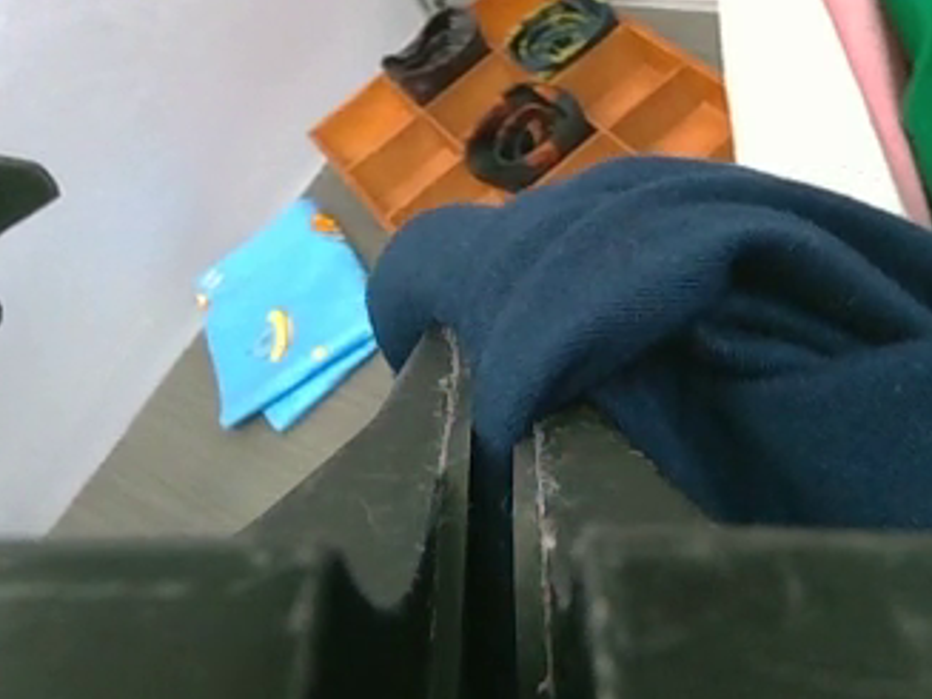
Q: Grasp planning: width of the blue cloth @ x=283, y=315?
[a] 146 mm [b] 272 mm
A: a
